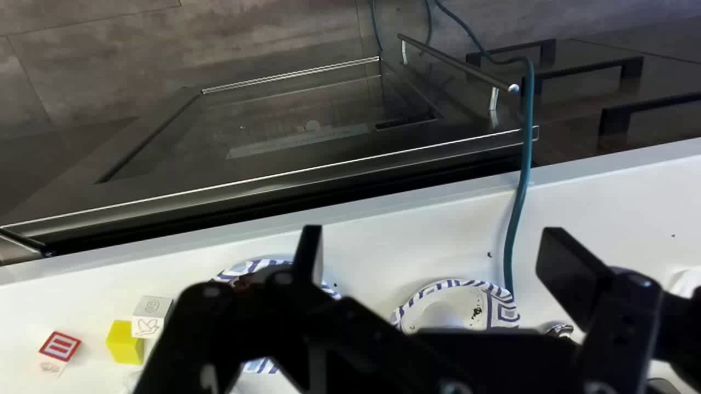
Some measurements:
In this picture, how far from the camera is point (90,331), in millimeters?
440
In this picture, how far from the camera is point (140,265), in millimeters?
406
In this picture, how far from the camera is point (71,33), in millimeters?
1295
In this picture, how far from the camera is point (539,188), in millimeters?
409
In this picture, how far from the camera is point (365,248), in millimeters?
423
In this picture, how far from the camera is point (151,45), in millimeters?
1325
